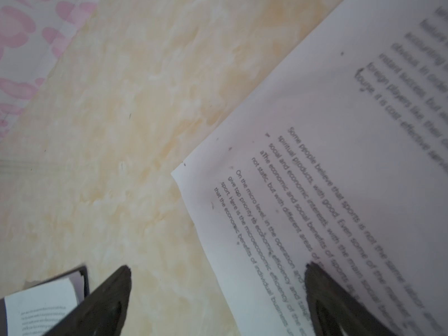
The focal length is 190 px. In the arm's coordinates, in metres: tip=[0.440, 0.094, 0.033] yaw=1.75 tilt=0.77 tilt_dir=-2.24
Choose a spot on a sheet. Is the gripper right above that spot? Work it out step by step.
Sheet: at (339, 175)
Spot straight below the gripper: (238, 258)
Error right in the image ≈ 0.055 m
Error up in the image ≈ 0.047 m
Image right, in the arm's axes = (cos(yaw), sin(yaw)) = (cos(1.75), sin(1.75)) = (-0.178, 0.984)
Image up, in the arm's axes = (-sin(yaw), cos(yaw)) = (-0.984, -0.178)
Move = error right × image right + error up × image up = 0.055 × (-0.178, 0.984) + 0.047 × (-0.984, -0.178) = (-0.056, 0.046) m
New position = tip + move = (0.440, 0.094) + (-0.056, 0.046) = (0.384, 0.140) m
Length of the move = √((-0.056)² + 0.046²) = 0.072 m
Lined up (within 0.02 m)? 0.072 ≥ 0.02, so no
